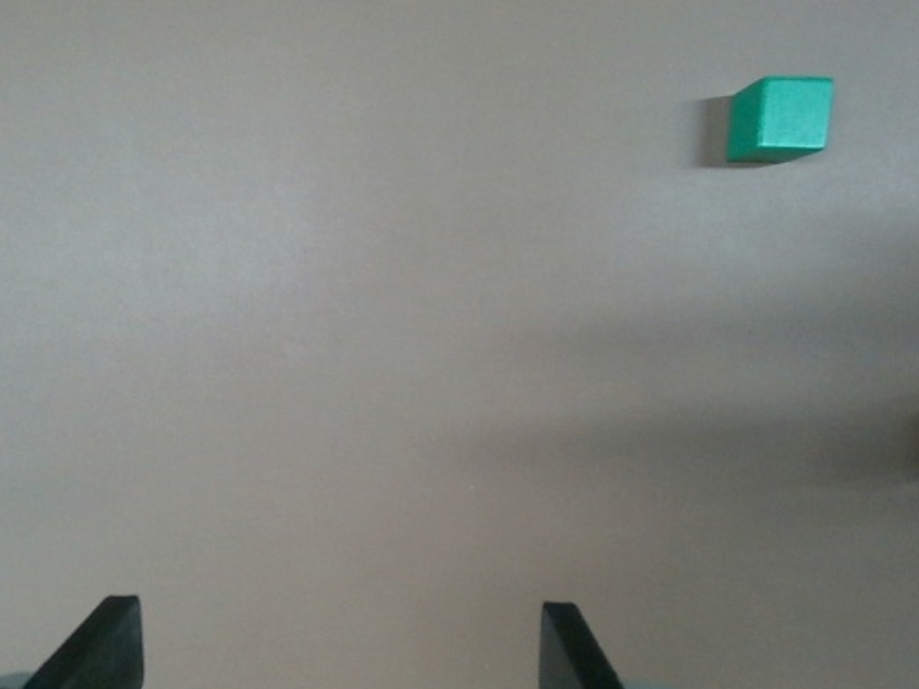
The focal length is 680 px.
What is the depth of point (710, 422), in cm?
55.9
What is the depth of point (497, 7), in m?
0.517
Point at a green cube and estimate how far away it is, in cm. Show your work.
Pixel: (781, 116)
Opposite edges: (780, 77), (780, 161)
Span in pixels = 161 - 77 = 84 px
Actual span ~ 5.9 cm
Distance from the camera = focal length * actual span / span in pixels = 680 * 5.9 / 84 = 47.8 cm
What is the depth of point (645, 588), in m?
0.581
